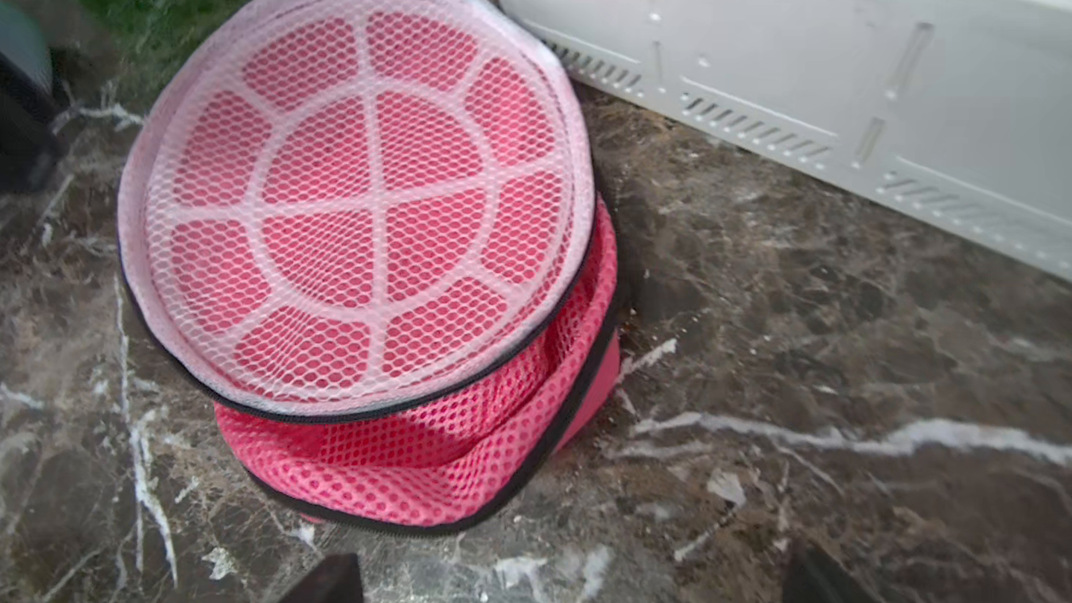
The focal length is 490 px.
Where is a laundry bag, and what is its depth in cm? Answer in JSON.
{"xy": [368, 236], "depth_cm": 19.2}
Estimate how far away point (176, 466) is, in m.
0.24
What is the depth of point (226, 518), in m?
0.22
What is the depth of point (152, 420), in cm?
24.8
